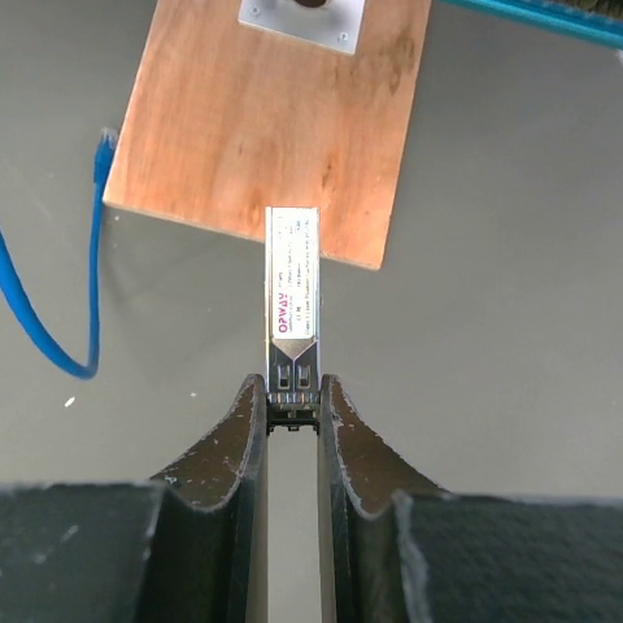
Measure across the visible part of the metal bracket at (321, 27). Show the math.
Actual size ≈ 9.1 cm
Edges: (252, 27), (360, 27)
Size in pixels = 360 − 252 = 108 px
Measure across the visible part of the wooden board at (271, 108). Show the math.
Actual size ≈ 21.9 cm
Edges: (137, 81), (404, 135)
Size in pixels = √((404 − 137)² + (135 − 81)²) = 272 px
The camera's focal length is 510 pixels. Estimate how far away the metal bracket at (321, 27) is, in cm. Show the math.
Depth = focal length × actual size / size in pixels = 510 × 9.1 / 108 = 43.0 cm
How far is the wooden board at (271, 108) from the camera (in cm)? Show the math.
Depth = focal length × actual size / size in pixels = 510 × 21.9 / 272 = 41.1 cm
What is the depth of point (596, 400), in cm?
44.5
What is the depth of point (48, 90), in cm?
39.1
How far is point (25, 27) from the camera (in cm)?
39.2
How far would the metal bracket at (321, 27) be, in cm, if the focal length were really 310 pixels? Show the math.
Depth = focal length × actual size / size in pixels = 310 × 9.1 / 108 = 26.1 cm
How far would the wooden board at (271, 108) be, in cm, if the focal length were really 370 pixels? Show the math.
Depth = focal length × actual size / size in pixels = 370 × 21.9 / 272 = 29.8 cm
